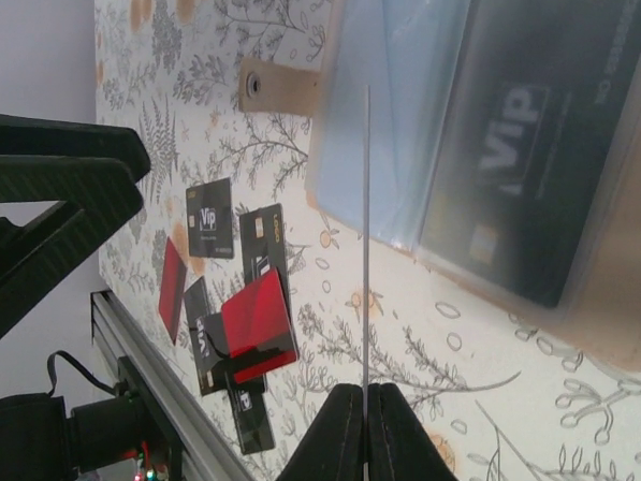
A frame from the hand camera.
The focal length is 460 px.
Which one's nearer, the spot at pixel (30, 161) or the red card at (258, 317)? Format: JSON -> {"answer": "spot at pixel (30, 161)"}
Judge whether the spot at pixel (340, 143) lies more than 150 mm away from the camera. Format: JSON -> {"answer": true}
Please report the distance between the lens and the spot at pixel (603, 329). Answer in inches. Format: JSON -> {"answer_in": 4.4}
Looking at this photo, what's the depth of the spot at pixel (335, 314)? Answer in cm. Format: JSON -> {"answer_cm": 21.9}
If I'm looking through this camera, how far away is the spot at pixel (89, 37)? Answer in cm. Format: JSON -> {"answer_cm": 66.5}
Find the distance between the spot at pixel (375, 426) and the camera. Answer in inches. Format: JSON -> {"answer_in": 2.9}
